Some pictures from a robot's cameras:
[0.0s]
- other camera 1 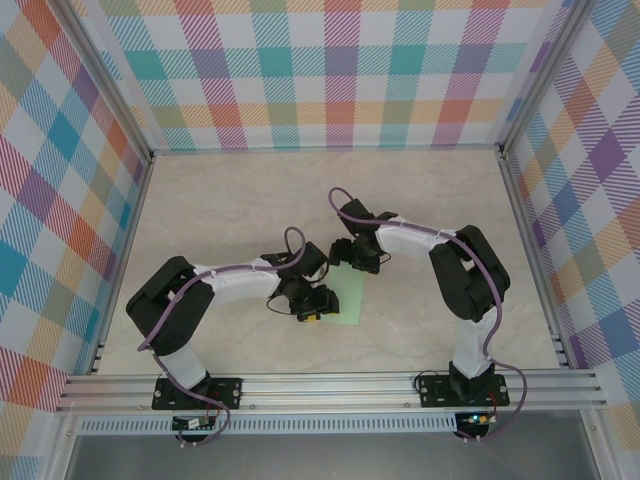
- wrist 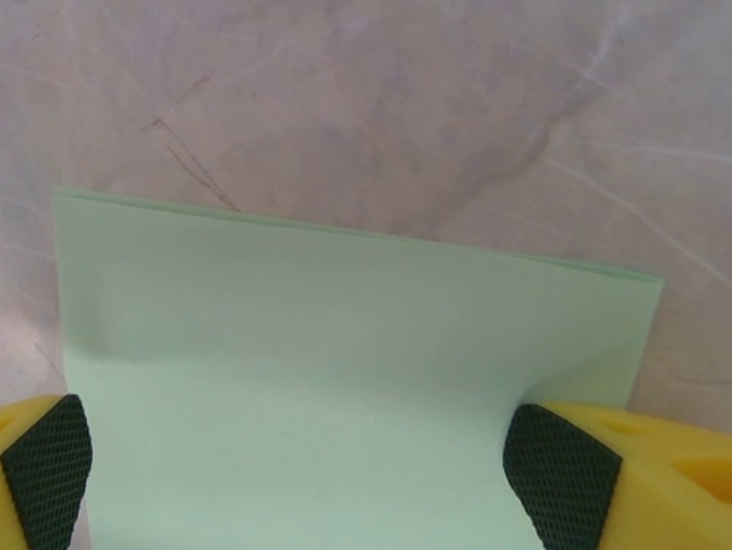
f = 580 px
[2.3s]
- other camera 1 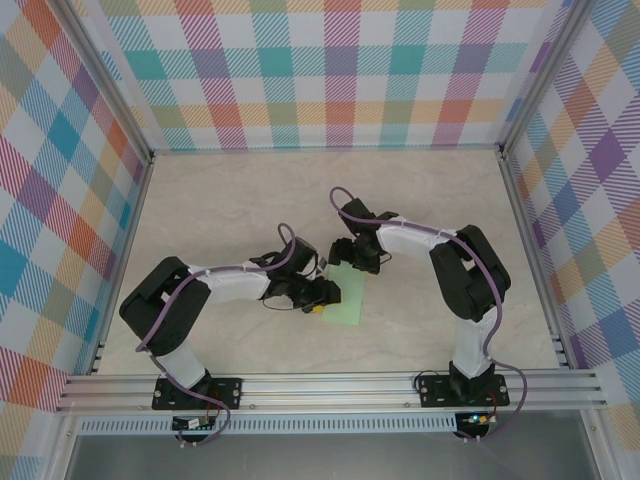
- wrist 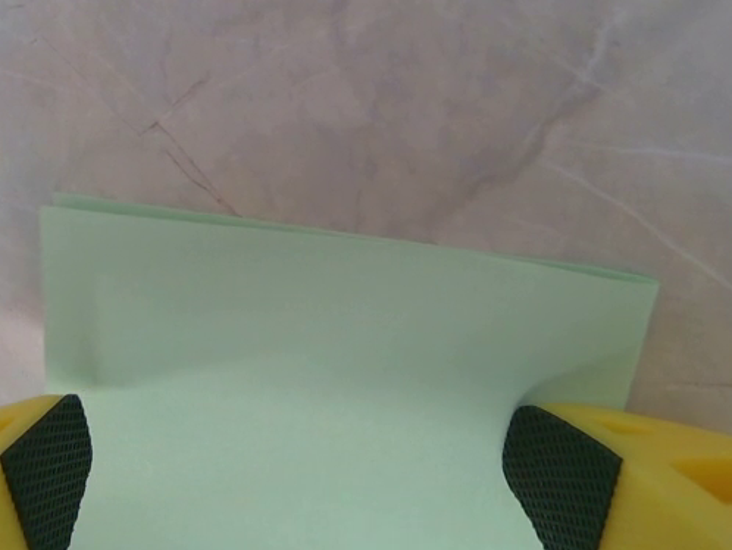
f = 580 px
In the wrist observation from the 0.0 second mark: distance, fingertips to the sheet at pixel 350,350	13 mm.
